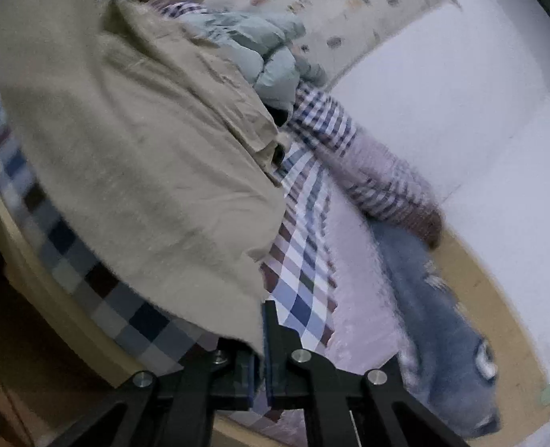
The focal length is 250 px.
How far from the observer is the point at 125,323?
0.492 feet

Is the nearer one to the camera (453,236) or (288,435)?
(288,435)

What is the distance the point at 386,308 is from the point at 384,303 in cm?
2.0

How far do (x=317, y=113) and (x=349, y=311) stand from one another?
79.1cm

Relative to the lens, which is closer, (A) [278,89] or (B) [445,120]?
(A) [278,89]

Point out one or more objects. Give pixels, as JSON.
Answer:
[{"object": "wooden floor", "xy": [481, 288]}, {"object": "garment", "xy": [135, 159]}]

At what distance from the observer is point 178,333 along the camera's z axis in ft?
0.540

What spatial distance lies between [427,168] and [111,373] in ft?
5.521

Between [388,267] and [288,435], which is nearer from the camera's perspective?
[288,435]

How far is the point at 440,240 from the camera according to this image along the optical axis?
1026 mm

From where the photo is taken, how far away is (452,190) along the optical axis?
132.3 cm

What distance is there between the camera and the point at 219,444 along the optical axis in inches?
6.15

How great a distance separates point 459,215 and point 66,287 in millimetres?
1664

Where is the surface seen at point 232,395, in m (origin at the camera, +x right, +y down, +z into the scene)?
(-0.012, 0.051, 0.059)

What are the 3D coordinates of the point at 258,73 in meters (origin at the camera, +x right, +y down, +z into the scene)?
(-0.044, -0.464, 0.654)

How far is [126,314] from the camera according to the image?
0.152m

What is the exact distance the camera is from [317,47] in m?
1.171

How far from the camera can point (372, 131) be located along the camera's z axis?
1.317 metres
